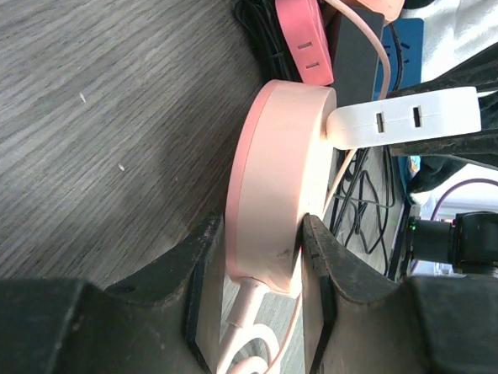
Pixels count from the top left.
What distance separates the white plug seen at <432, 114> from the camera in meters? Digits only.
0.130
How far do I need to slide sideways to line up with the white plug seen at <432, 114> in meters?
right 0.062
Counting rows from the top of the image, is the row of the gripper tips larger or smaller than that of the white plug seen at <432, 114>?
larger
